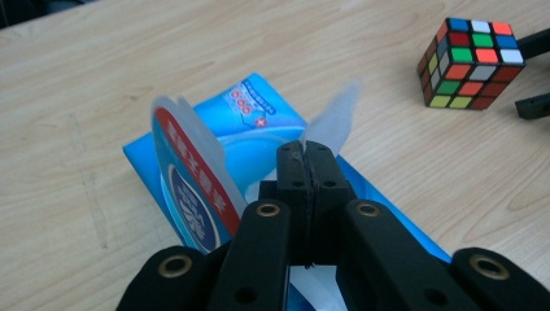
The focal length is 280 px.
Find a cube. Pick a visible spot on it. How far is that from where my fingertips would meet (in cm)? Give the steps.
Where the fingertips would meet: pixel (298, 174), depth ≈ 11.4 cm
Cube: pixel (472, 61), depth ≈ 22.5 cm
Ahead = object depth − fingertip depth = 22.5 − 11.4 = 11.1 cm
Right of the fingertips ≈ 15.0 cm
Down from the fingertips ≈ -8.4 cm
Straight-line distance = √(ahead² + right² + down²) = √(11.1² + 15.0² + (-8.4)²) = 20.5 cm
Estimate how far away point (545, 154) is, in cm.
24.5
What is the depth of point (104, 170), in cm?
25.2
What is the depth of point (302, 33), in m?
0.335
